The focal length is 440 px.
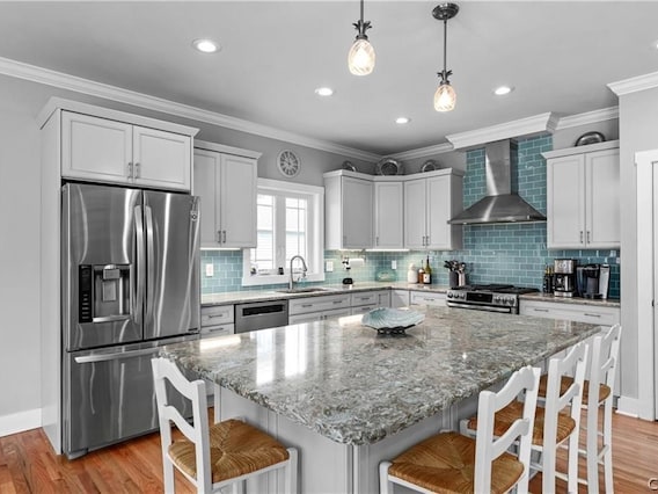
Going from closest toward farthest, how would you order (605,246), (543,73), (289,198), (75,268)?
(75,268)
(543,73)
(605,246)
(289,198)

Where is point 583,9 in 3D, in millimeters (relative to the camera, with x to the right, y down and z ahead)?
(1430, -1333, 2492)

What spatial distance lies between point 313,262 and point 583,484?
3.50 m

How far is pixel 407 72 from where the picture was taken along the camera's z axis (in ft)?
11.0

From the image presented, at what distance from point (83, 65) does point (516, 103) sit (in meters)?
3.58

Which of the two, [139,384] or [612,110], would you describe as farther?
[612,110]

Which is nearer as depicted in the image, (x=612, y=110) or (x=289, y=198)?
(x=612, y=110)

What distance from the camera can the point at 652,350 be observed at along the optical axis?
11.2ft

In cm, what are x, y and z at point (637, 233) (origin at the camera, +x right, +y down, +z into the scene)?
(243, -10, 349)

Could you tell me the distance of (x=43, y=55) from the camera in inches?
117

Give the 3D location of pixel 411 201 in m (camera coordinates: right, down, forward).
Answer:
(1.05, -0.58, 5.60)

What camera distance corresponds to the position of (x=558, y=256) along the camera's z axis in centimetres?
459

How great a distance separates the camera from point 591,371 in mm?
2022

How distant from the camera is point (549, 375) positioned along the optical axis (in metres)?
1.60

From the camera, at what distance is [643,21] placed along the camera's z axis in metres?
2.62

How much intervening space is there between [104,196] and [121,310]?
77 cm

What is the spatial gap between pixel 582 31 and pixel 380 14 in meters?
1.29

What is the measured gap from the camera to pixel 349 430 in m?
1.10

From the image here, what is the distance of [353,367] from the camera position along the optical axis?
5.49 ft

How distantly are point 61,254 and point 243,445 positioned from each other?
2.00 metres

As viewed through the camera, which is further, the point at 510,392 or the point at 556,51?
the point at 556,51

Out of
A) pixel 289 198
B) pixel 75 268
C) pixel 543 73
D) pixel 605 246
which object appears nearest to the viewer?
pixel 75 268

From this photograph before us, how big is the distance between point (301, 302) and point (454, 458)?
293 centimetres
